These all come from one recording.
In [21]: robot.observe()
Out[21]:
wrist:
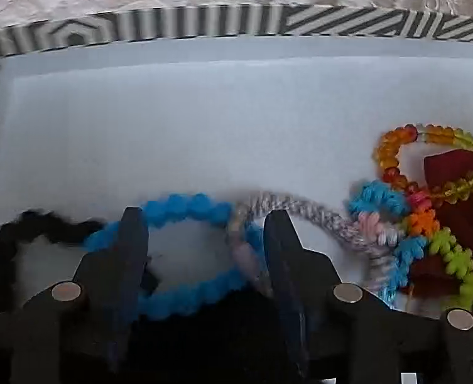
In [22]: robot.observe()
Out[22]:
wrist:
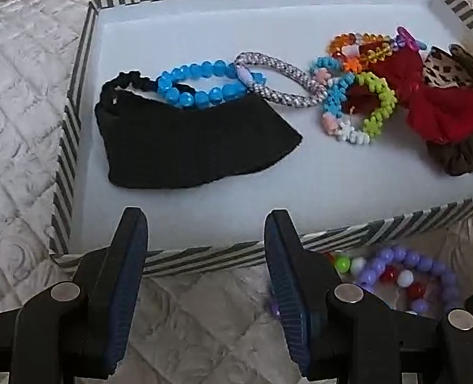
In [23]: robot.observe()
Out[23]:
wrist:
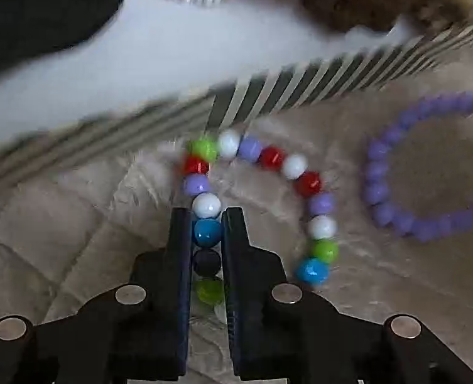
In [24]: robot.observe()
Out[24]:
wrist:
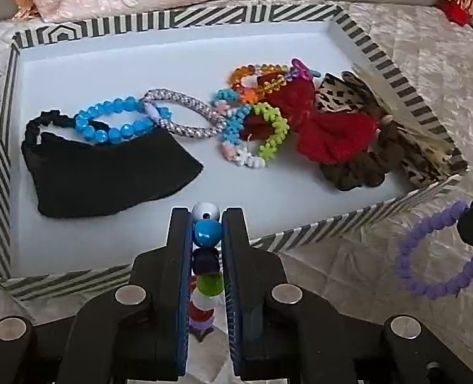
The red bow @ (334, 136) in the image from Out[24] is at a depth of eleven inches.
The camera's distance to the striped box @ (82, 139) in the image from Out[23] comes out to four inches.
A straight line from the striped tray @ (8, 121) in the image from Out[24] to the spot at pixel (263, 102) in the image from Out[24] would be eight inches long.
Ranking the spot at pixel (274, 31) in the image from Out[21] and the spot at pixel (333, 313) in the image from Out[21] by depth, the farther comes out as the spot at pixel (274, 31) in the image from Out[21].
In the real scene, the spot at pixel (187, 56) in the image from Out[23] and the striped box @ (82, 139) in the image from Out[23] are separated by three inches, point to point.
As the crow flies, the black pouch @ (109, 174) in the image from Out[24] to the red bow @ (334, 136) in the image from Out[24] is six inches.
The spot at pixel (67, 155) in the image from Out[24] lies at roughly eight inches from the camera.
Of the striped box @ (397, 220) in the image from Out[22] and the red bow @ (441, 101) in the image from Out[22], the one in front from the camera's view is the striped box.
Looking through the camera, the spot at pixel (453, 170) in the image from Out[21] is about six inches away.
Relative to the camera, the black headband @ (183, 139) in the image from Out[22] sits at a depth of eight inches.
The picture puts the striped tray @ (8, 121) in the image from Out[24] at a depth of nine inches.
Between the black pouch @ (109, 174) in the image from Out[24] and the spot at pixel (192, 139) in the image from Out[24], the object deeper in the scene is the spot at pixel (192, 139) in the image from Out[24].
